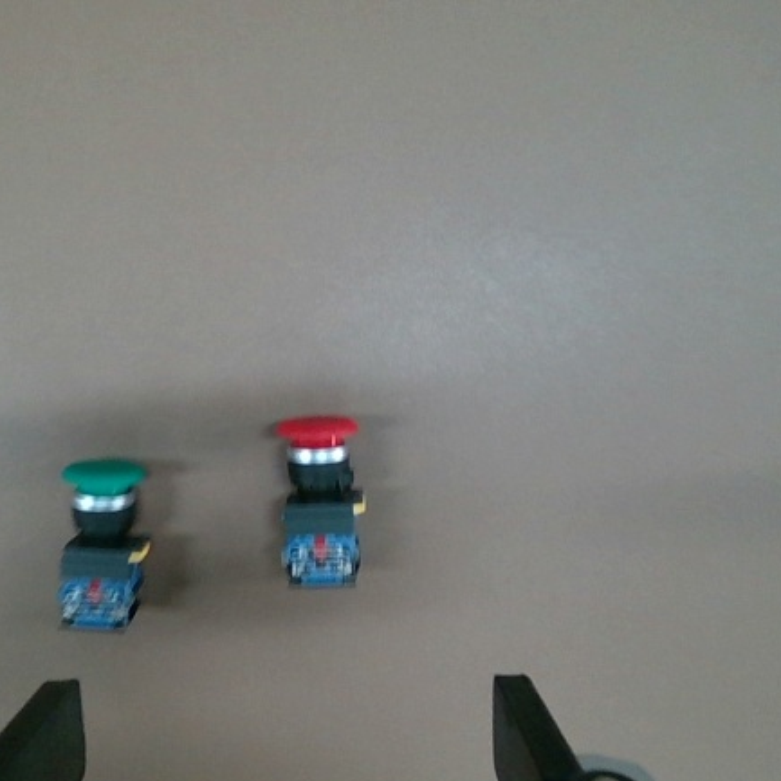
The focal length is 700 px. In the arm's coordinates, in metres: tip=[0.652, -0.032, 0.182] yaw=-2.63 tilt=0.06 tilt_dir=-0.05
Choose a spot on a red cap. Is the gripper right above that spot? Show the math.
Red cap: pixel (320, 431)
Where the gripper would land: (325, 531)
Error right in the picture ≈ -0.001 m
Error up in the picture ≈ 0.047 m
Picture right, in the arm's axes = (cos(yaw), sin(yaw)) = (cos(-2.63), sin(-2.63)) = (-0.872, -0.490)
Picture up, in the arm's axes = (-sin(yaw), cos(yaw)) = (0.490, -0.872)
Move = error right × picture right + error up × picture up = -0.001 × (-0.872, -0.490) + 0.047 × (0.490, -0.872) = (0.024, -0.040) m
New position = tip + move = (0.652, -0.032) + (0.024, -0.040) = (0.676, -0.072) m
Distance to move = √(0.024² + (-0.040)²) = 0.047 m
Lined up (within 0.02 m)? 0.047 ≥ 0.02, so no
